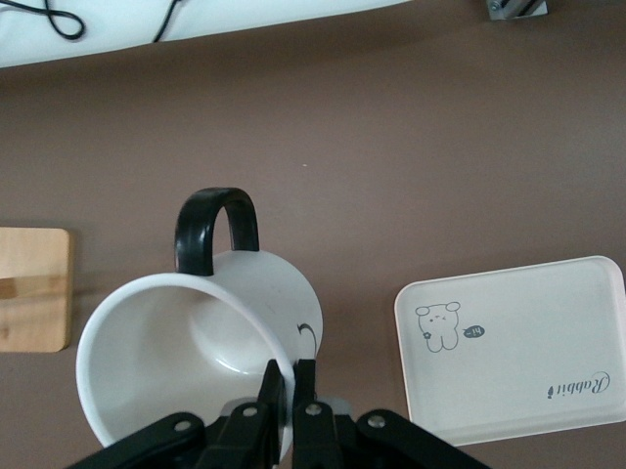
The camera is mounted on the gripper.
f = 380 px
Looking through the camera, the spot at <232, 106> is about 0.501 metres away.
Looking through the camera, the spot at <470, 16> is about 0.508 metres away.
distance from the spot at <232, 106> to the spot at <510, 452> is roughly 0.586 metres
In the real scene, the spot at <95, 333> and the spot at <342, 302> are separated by 0.369 metres, point to point.
